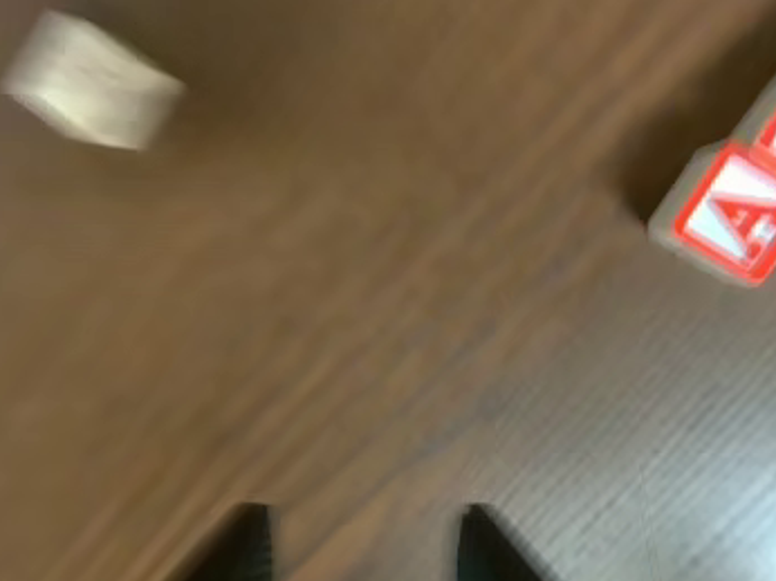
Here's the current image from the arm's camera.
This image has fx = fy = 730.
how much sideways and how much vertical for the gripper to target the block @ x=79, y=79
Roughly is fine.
89 mm left, 28 mm up
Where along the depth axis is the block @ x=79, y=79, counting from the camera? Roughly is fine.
around 234 mm
